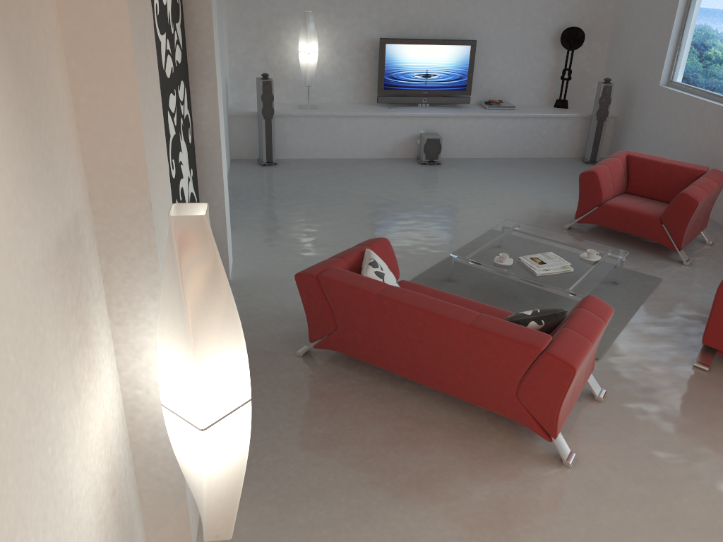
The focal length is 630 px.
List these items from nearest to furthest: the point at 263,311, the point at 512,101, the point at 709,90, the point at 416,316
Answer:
1. the point at 416,316
2. the point at 263,311
3. the point at 709,90
4. the point at 512,101

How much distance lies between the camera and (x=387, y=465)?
11.3 feet

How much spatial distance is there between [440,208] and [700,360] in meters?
3.37

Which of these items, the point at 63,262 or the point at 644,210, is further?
the point at 644,210

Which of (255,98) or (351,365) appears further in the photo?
(255,98)

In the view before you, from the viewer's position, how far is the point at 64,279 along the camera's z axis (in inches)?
72.1

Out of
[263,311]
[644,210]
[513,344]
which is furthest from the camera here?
[644,210]

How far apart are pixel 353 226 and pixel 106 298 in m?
4.42

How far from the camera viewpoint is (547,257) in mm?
5208

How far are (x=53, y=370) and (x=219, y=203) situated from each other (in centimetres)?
344

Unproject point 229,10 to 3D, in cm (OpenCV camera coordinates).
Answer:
(-176, -347, 836)

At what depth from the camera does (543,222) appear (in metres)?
6.84

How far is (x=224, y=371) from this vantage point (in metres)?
2.09

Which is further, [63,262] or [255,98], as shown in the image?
[255,98]

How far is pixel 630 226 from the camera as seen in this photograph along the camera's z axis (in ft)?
20.2

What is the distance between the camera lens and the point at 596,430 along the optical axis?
3759mm

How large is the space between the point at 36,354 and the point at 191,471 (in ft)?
2.83

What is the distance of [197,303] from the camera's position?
195 cm

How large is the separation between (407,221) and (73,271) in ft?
16.5

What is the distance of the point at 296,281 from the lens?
13.0ft

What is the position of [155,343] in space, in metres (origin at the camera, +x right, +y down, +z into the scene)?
(-0.78, 0.27, 2.36)

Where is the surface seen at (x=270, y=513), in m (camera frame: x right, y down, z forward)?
(-0.45, 1.21, 3.12)

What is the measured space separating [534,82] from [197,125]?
6174 mm
